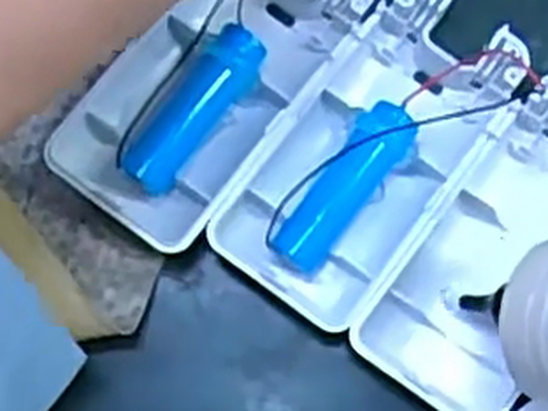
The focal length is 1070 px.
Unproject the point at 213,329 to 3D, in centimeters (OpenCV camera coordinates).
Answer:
(-1.6, 3.2, 28.1)

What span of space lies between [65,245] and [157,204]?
0.084ft

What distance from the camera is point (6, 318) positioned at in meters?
0.22

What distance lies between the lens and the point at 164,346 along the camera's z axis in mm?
281

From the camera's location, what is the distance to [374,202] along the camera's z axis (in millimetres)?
287

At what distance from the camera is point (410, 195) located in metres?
0.28

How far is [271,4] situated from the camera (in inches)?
11.79

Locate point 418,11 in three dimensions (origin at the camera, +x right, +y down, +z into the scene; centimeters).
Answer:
(3.9, -5.2, 28.7)

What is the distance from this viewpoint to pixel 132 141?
277 millimetres

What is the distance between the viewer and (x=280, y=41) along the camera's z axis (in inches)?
11.67

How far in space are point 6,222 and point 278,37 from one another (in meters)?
0.09

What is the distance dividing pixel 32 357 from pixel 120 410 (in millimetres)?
46

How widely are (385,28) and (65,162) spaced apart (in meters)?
0.09

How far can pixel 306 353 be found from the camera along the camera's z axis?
0.28m

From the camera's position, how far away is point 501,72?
0.932 ft

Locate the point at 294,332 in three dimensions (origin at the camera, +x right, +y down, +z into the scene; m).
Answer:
(0.005, 0.033, 0.280)
